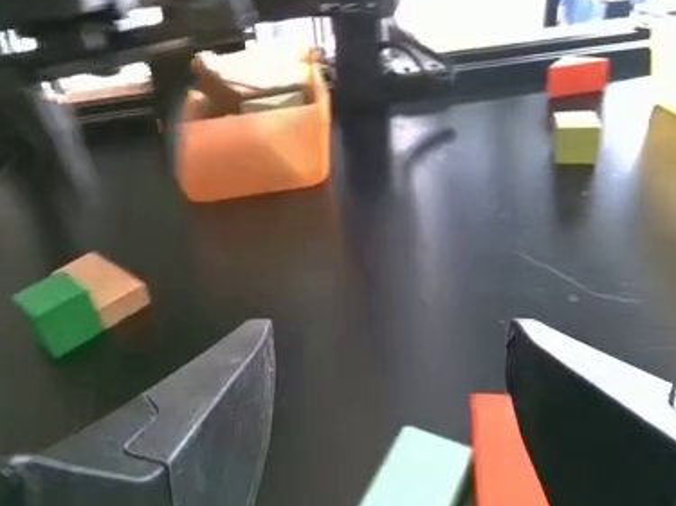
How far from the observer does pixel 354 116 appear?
1.883ft

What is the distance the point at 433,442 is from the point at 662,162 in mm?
318

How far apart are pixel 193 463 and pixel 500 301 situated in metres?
0.276

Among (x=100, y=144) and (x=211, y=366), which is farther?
(x=100, y=144)

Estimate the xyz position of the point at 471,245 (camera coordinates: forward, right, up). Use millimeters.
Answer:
(369, 84, 5)

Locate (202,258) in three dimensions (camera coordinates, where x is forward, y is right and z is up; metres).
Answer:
(0.388, -0.089, -0.003)

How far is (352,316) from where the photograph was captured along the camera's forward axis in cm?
32.4

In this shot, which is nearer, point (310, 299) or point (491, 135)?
point (310, 299)

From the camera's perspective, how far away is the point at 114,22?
306mm

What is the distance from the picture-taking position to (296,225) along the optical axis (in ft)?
1.343

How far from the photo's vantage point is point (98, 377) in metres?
0.305

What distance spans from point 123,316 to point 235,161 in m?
0.144

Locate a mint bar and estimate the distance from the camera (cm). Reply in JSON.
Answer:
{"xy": [395, 492], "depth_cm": 21.4}

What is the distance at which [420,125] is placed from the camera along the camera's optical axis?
53.5 cm

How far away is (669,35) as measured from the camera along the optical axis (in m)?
0.482

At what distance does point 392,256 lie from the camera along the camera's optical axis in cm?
36.8

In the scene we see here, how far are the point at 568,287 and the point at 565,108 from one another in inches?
10.59

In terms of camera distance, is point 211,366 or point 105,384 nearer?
point 211,366

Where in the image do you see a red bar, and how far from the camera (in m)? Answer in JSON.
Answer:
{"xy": [512, 476], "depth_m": 0.214}
